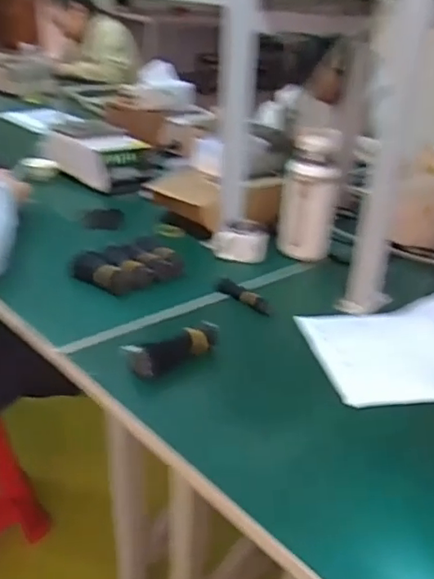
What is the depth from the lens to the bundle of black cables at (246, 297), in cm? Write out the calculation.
Opposite edges: (216, 283), (269, 312)
Physical span across the view ≈ 9.4 cm
Apparent span = √((269 - 216)² + (312 - 283)²) = 60 px
Focal length ≈ 580 px
Depth = focal length · physical span / apparent span = 580 · 9.4 / 60 = 90.9 cm
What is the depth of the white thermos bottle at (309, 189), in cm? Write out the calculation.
Opposite edges: (320, 131), (303, 262)
Physical span across the view ≈ 23.5 cm
Apparent span = √((320 - 303)² + (262 - 131)²) = 132 px
Depth = focal length · physical span / apparent span = 580 · 23.5 / 132 = 103.3 cm
